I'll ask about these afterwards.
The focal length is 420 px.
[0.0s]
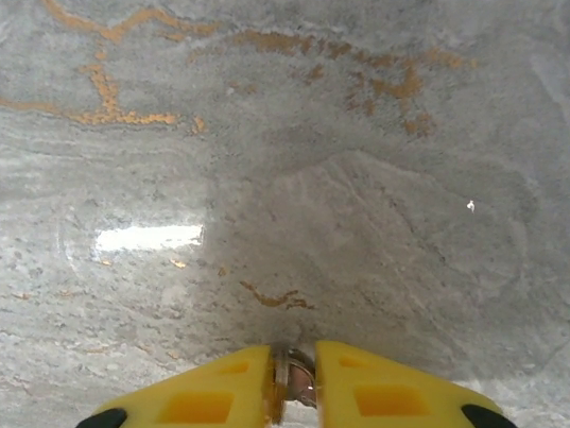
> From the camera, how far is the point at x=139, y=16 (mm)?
It's about 67 mm away.
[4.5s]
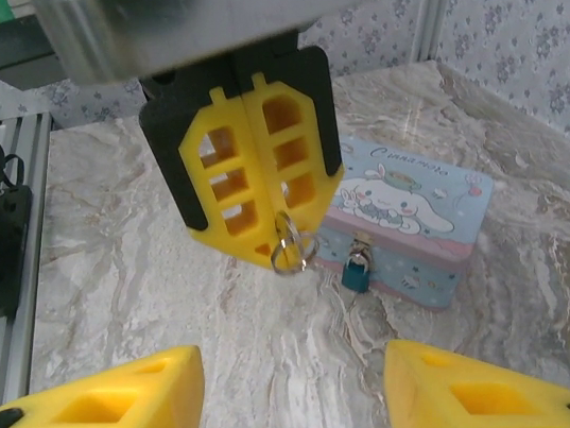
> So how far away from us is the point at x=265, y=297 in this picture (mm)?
Roughly 397 mm.
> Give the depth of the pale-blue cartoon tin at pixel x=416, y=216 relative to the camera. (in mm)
368 mm or so.
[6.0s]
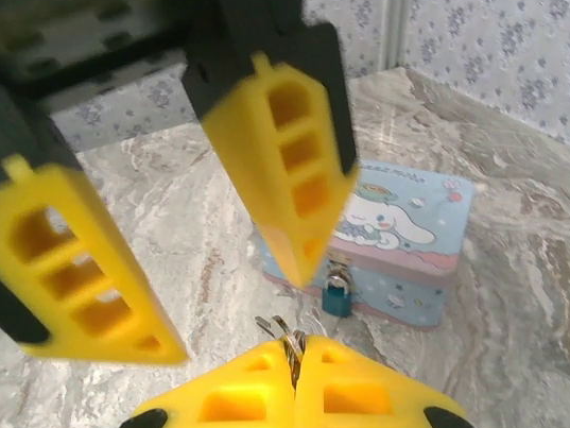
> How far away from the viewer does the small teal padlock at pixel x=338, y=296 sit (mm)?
I'd say 355 mm.
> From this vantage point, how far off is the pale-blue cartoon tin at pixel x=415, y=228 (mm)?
Close to 339 mm.
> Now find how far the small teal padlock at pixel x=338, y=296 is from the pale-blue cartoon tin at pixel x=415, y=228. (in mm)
The distance is about 86 mm.
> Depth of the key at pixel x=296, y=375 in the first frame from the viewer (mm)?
95 mm.
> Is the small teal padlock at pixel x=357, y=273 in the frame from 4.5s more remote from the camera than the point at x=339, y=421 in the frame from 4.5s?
yes
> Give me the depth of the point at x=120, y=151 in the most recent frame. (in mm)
Looks like 623 mm.
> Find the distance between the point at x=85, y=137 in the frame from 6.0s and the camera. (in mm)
Maybe 685 mm.
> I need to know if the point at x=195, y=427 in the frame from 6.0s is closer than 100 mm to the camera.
yes
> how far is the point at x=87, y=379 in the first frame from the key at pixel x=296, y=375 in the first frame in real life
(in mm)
54 mm
